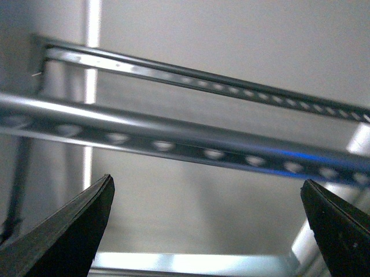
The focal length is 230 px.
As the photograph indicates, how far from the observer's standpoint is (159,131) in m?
0.267

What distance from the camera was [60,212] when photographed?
0.237ft

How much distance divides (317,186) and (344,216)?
17mm

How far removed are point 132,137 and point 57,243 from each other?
216 mm

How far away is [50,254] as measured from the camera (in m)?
0.061

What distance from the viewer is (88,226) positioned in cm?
7.8

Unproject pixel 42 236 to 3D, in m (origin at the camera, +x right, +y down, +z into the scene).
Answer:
(-0.040, 0.027, 0.064)

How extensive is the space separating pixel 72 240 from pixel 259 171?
268mm

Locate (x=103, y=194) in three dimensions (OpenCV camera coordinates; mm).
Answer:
(-31, 20, 87)

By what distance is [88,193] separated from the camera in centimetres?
8.3

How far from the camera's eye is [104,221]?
3.55 inches

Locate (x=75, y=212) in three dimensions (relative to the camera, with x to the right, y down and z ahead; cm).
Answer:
(-3.5, 2.3, 7.3)

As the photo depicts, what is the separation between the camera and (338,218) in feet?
0.253

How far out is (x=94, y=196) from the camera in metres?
0.081

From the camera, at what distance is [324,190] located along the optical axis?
0.289 ft
